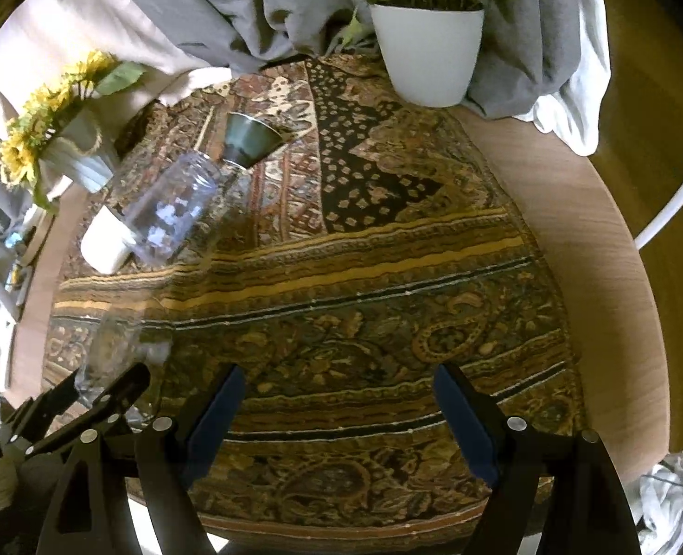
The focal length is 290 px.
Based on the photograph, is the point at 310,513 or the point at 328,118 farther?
the point at 328,118

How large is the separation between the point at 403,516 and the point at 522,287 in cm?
20.0

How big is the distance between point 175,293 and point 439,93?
1.294ft

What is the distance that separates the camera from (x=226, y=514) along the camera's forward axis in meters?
0.154

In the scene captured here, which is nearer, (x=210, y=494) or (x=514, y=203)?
(x=210, y=494)

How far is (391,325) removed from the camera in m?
0.209

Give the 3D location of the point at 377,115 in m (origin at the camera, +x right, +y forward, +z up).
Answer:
(0.046, 0.326, 0.210)

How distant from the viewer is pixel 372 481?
0.159 meters

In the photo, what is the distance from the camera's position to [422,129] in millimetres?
302

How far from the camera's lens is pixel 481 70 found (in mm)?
272

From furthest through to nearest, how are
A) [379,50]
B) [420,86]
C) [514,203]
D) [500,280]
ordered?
[379,50] > [420,86] > [514,203] > [500,280]

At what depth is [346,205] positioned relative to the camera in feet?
0.871

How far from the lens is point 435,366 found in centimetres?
19.0

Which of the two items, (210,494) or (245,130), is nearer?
(210,494)

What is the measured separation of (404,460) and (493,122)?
15.66 inches

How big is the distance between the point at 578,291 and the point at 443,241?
5.52 inches

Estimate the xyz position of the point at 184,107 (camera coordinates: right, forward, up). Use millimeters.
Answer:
(-324, 452, 359)

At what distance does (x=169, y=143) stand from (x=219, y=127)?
10.8 centimetres

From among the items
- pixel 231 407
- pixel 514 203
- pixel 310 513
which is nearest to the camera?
pixel 231 407

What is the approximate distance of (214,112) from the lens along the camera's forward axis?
0.411 m

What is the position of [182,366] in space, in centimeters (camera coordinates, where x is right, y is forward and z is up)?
(-14.1, 21.6, -7.8)

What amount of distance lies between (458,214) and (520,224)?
6.4cm

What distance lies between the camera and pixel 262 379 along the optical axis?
0.203m
